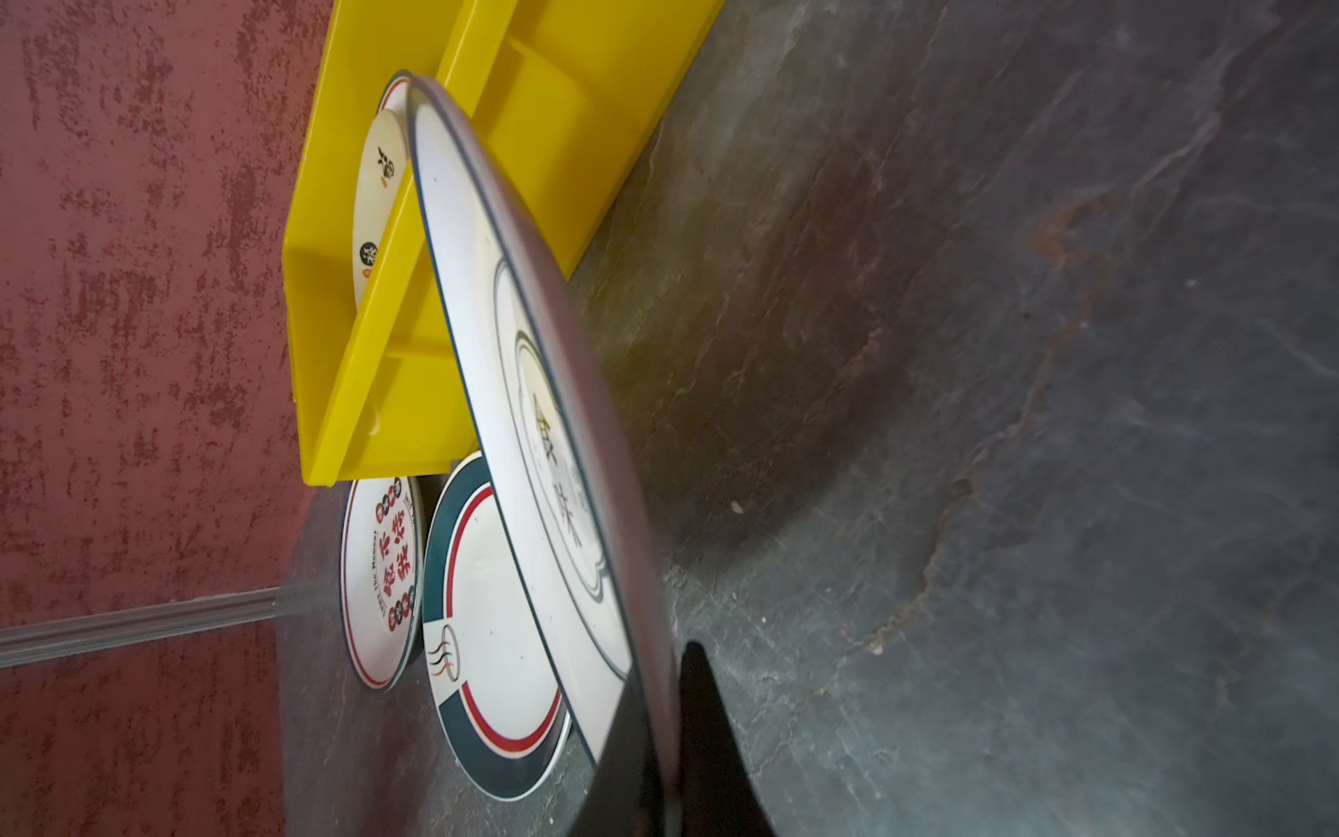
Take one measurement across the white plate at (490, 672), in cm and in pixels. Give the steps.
Real size ≈ 17.7 cm
Edge pixels: (436, 509), (529, 793)
Size in pixels = √((529 - 436)² + (793 - 509)²) = 299 px
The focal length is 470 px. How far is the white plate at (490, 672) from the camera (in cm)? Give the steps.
Depth = focal length · real size / size in pixels = 470 · 17.7 / 299 = 27.8 cm
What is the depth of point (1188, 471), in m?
0.108
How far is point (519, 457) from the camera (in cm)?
17.8
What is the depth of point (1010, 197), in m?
0.134
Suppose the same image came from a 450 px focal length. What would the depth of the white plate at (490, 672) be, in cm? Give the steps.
Depth = focal length · real size / size in pixels = 450 · 17.7 / 299 = 26.6 cm
